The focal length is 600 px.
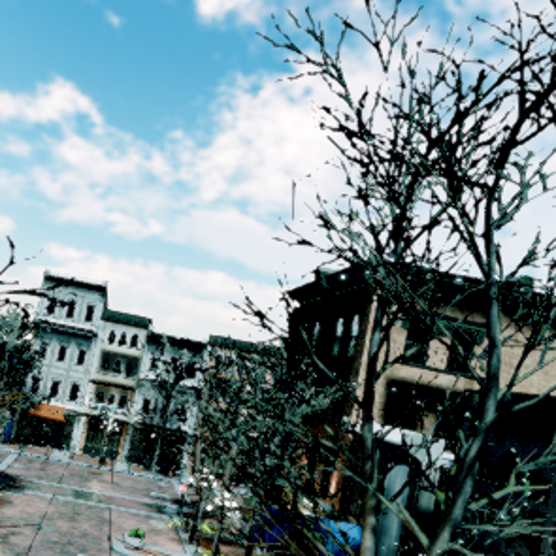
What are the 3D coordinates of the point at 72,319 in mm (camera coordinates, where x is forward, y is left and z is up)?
(47859, 17281, -3618)

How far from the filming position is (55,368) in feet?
154

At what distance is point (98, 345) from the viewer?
158 ft

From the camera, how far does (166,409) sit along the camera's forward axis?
4543cm

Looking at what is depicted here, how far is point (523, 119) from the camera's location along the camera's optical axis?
38.6 feet

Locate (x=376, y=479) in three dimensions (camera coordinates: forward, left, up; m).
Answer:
(13.40, -2.02, -4.49)

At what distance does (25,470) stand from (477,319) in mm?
28493

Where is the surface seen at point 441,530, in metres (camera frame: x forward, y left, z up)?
(11.81, -3.00, -4.89)

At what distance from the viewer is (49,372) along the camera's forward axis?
46.7 meters

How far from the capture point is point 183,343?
49.8 metres

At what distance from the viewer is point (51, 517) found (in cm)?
2729

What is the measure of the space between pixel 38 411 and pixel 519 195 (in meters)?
41.3

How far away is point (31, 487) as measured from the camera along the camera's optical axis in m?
32.2

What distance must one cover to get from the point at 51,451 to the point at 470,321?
111 ft

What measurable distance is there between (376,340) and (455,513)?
12.8 feet

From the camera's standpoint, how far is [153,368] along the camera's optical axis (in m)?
47.3
